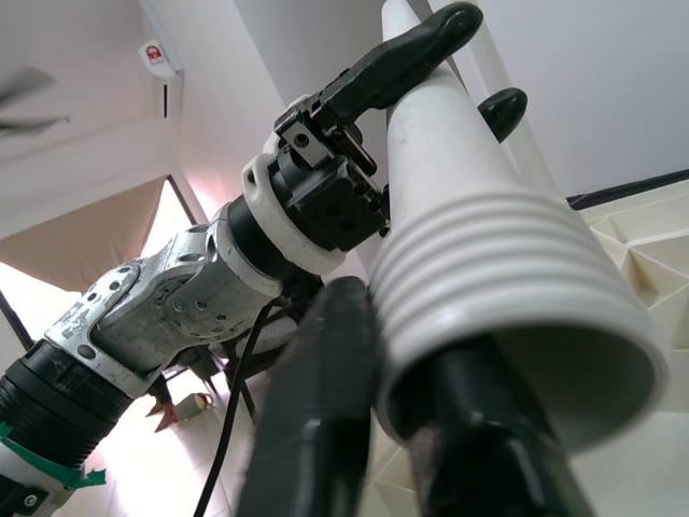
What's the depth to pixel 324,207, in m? 0.173m
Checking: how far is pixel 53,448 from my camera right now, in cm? 20.9cm
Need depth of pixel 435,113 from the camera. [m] 0.145m
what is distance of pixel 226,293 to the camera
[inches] 7.7in
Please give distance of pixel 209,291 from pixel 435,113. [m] 0.122m
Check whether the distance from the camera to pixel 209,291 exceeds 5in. Yes
